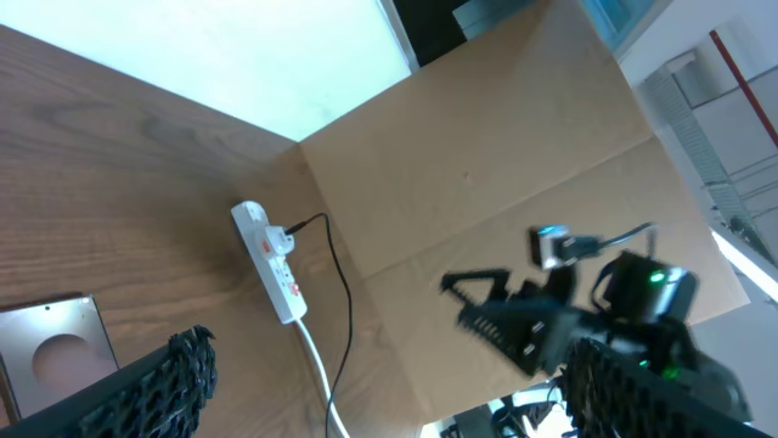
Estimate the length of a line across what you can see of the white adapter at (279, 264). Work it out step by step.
True size ≈ 20.4 cm
Opposite edges: (250, 201), (302, 314)
Apparent size = √((302 − 250)² + (314 − 201)²) = 124 px
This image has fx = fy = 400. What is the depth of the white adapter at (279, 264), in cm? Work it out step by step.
Distance = focal length × true size / apparent size = 400 × 20.4 / 124 = 65.8 cm
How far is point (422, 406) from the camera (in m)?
1.02
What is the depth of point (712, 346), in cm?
274.5
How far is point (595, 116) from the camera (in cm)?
88.8
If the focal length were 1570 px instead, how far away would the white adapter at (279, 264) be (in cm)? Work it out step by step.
Distance = focal length × true size / apparent size = 1570 × 20.4 / 124 = 258.3 cm
